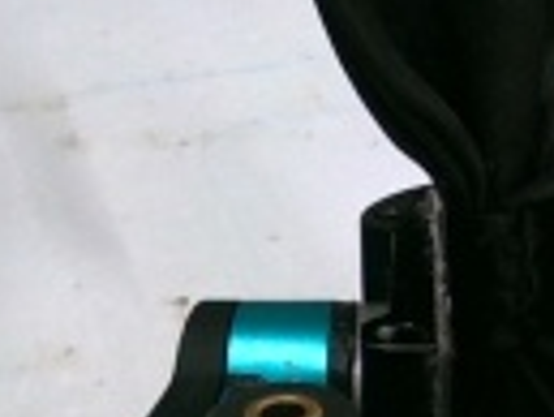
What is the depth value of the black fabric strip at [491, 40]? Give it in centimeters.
9.0
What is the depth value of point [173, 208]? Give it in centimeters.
45.0
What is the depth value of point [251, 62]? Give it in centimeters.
56.2
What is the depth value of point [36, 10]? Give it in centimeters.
59.2
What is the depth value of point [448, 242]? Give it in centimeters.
9.1
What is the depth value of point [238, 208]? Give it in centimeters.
45.3
